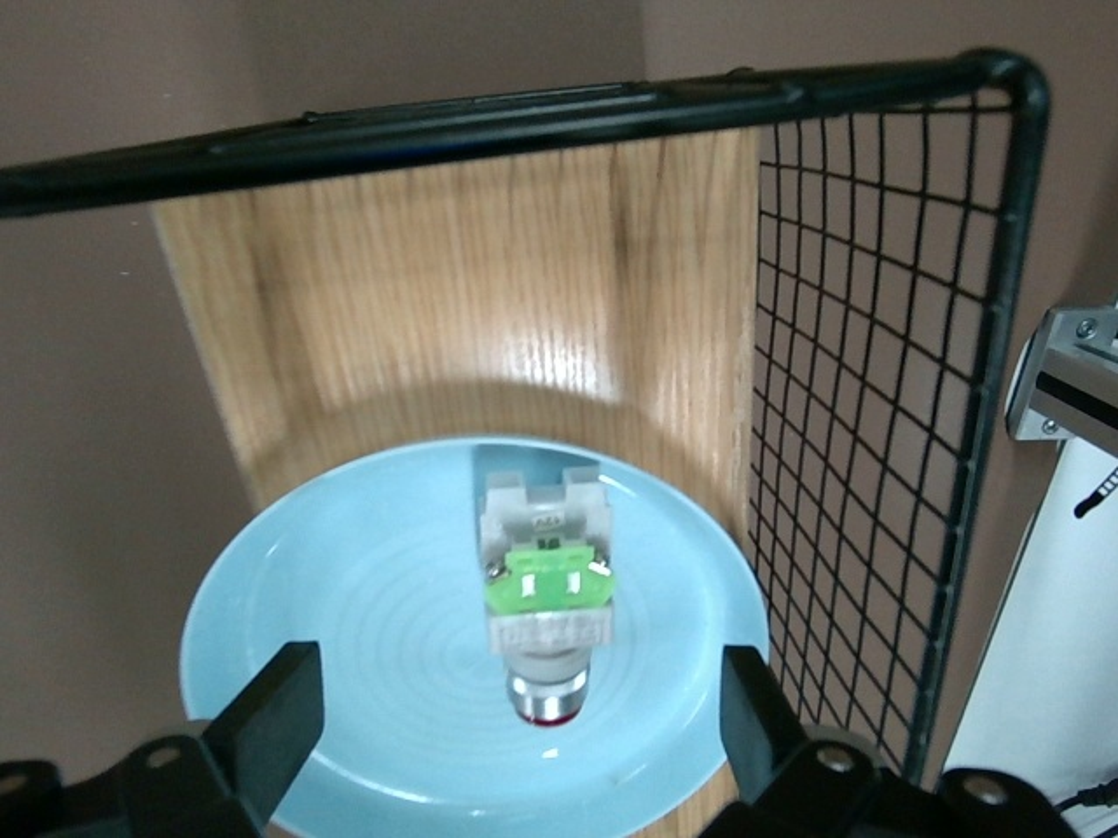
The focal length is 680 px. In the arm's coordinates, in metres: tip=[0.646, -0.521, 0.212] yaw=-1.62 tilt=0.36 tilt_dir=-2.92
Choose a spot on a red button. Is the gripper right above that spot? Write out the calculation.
Red button: pixel (545, 604)
Spot straight below the gripper: (517, 606)
Error right in the image ≈ 0.008 m
Error up in the image ≈ 0.000 m
Image right, in the arm's axes = (cos(yaw), sin(yaw)) = (cos(-1.62), sin(-1.62)) = (-0.049, -0.999)
Image up, in the arm's axes = (-sin(yaw), cos(yaw)) = (0.999, -0.049)
Move = error right × image right + error up × image up = 0.008 × (-0.049, -0.999) + 0.000 × (0.999, -0.049) = (0.000, -0.008) m
Target = tip + move = (0.646, -0.521) + (0.000, -0.008) = (0.646, -0.529) m
Distance to move = √(0.000² + (-0.008)²) = 0.008 m
Lined up (within 0.02 m)? 0.008 < 0.02, so yes
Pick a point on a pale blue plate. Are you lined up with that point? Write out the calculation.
Pale blue plate: pixel (332, 611)
Spot straight below the gripper: (517, 606)
Error right in the image ≈ -0.060 m
Error up in the image ≈ -0.022 m
Image right, in the arm's axes = (cos(yaw), sin(yaw)) = (cos(-1.62), sin(-1.62)) = (-0.049, -0.999)
Image up, in the arm's axes = (-sin(yaw), cos(yaw)) = (0.999, -0.049)
Move = error right × image right + error up × image up = -0.060 × (-0.049, -0.999) + (-0.022) × (0.999, -0.049) = (-0.019, 0.061) m
Target = tip + move = (0.646, -0.521) + (-0.019, 0.061) = (0.627, -0.460) m
Distance to move = √((-0.019)² + 0.061²) = 0.064 m
Lined up (within 0.02 m)? 0.064 ≥ 0.02, so no
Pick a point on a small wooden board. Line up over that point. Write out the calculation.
Small wooden board: pixel (435, 280)
Spot straight below the gripper: (517, 606)
Error right in the image ≈ -0.016 m
Error up in the image ≈ 0.085 m
Image right, in the arm's axes = (cos(yaw), sin(yaw)) = (cos(-1.62), sin(-1.62)) = (-0.049, -0.999)
Image up, in the arm's axes = (-sin(yaw), cos(yaw)) = (0.999, -0.049)
Move = error right × image right + error up × image up = -0.016 × (-0.049, -0.999) + 0.085 × (0.999, -0.049) = (0.086, 0.012) m
Target = tip + move = (0.646, -0.521) + (0.086, 0.012) = (0.732, -0.509) m
Distance to move = √(0.086² + 0.012²) = 0.087 m
Lined up before moving (within 0.02 m)? 0.087 ≥ 0.02, so no
